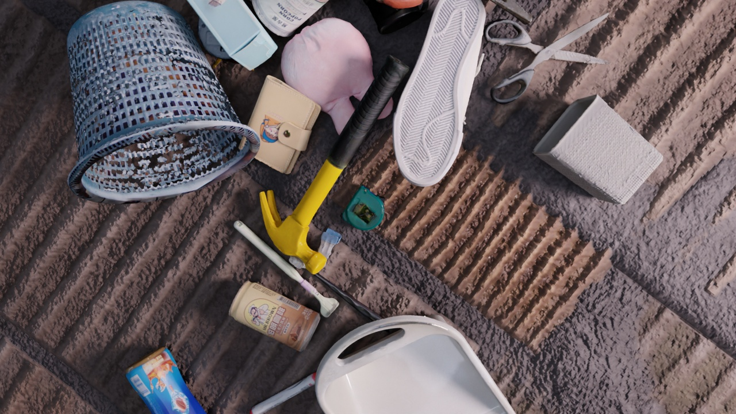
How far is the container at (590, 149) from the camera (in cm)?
66.4
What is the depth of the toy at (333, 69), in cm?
70.4
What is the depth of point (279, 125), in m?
0.70
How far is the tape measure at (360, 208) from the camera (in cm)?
72.9
